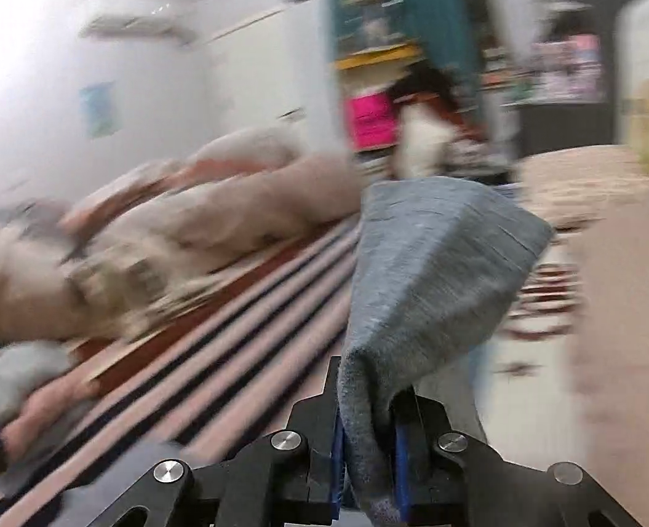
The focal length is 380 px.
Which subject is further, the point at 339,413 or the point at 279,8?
the point at 279,8

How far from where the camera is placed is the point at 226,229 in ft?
2.857

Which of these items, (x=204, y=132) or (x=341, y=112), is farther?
(x=204, y=132)

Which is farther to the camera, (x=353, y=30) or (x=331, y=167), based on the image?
(x=353, y=30)

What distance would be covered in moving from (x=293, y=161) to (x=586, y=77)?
1.456m

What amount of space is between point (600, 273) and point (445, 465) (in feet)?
1.414

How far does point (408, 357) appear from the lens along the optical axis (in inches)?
3.30

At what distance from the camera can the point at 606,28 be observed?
0.859m

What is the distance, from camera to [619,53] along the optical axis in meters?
0.870

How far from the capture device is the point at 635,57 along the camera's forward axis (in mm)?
748

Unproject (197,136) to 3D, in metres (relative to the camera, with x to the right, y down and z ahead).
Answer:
(-1.211, -1.187, 3.307)

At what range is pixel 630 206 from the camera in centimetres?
43.1

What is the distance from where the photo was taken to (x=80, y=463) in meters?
0.322

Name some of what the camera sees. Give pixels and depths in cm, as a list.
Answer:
- pant leg [426, 272]: 9.3 cm

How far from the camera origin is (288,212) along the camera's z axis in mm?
959

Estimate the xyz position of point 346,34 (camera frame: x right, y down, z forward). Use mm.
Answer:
(129, -1796, 2590)

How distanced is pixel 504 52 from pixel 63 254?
9.582ft

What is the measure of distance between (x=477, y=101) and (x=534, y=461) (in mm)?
2844
